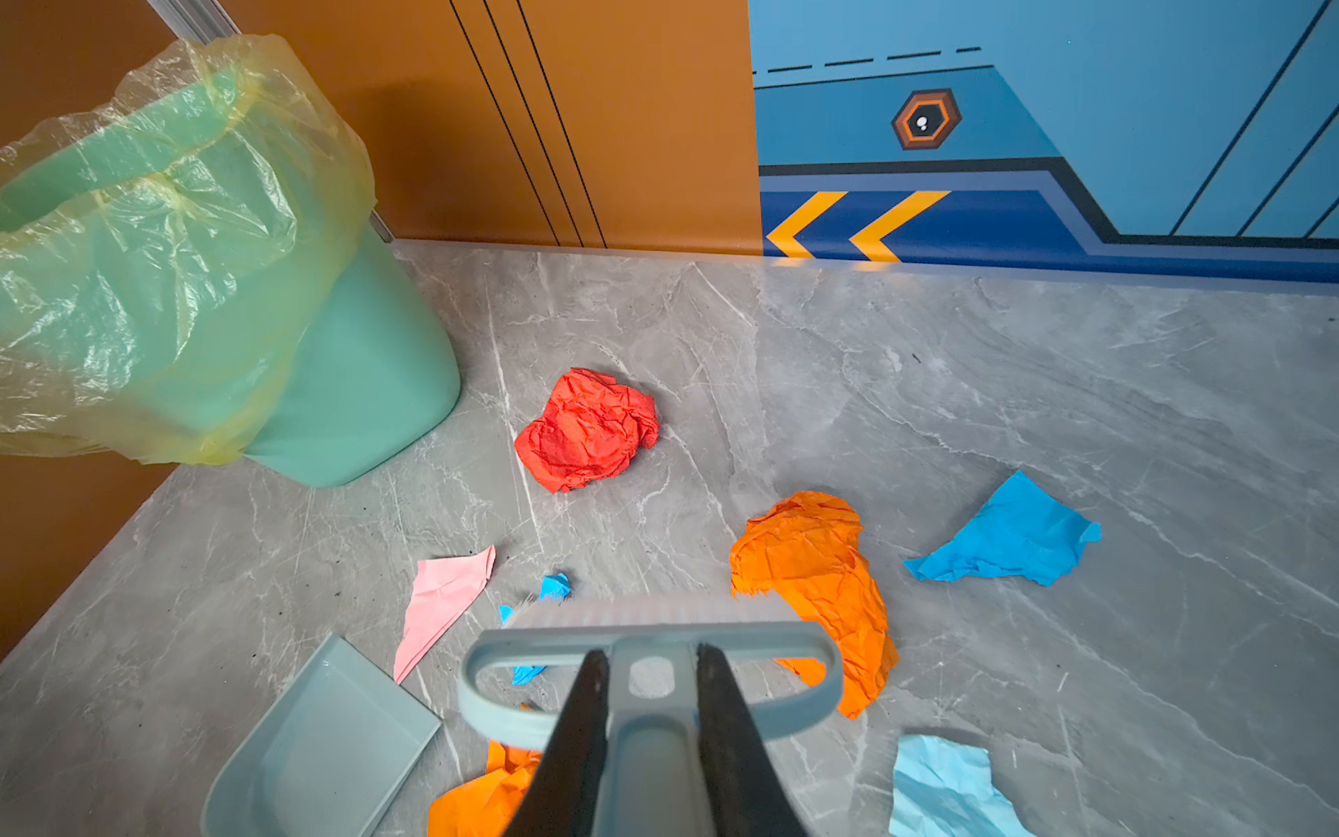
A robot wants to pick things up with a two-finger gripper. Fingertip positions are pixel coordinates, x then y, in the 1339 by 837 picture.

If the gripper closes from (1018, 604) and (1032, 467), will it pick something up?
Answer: No

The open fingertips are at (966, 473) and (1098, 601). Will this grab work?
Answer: Yes

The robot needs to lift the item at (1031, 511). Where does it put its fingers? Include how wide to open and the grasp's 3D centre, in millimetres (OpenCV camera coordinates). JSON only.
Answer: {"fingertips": [[963, 499], [1085, 591]], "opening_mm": 71, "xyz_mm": [222, 77, 284]}

